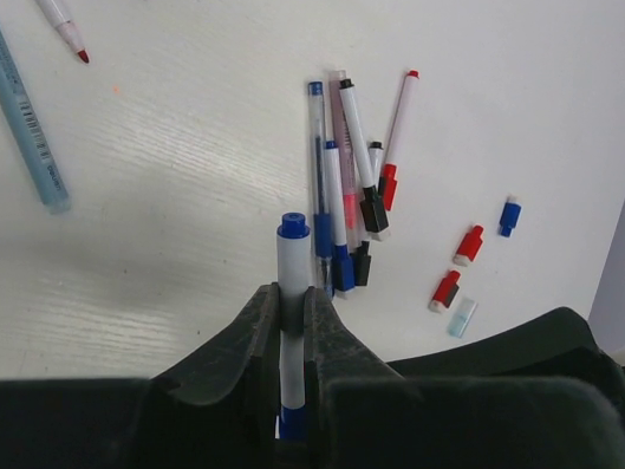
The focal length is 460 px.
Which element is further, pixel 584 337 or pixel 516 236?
pixel 516 236

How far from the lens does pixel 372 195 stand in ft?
1.033

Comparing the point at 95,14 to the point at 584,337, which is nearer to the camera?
the point at 584,337

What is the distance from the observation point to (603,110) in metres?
0.563

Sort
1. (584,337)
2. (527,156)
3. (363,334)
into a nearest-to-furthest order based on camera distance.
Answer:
(584,337), (363,334), (527,156)

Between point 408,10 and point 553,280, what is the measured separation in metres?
0.384

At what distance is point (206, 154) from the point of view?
257 mm

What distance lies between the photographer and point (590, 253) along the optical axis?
0.615 m

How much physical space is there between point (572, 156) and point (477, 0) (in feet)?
0.810

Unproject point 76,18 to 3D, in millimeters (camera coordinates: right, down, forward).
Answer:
(-106, -97, 208)

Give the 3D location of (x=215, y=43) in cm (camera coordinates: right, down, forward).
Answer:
(-5.2, -10.3, 25.0)

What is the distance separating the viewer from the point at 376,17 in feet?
1.038

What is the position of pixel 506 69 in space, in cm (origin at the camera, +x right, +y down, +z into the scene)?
(17.6, -15.0, 42.1)

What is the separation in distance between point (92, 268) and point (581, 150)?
1.785 ft

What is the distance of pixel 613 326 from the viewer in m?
0.680

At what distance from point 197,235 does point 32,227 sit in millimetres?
82

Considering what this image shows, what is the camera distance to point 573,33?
0.485m

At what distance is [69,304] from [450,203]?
30.6 centimetres

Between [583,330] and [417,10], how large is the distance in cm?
27.2

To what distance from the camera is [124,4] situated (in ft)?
0.720

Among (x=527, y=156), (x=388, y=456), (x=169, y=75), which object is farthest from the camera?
(x=527, y=156)

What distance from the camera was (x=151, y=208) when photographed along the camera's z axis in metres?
0.244

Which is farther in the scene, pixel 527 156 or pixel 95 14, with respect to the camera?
pixel 527 156
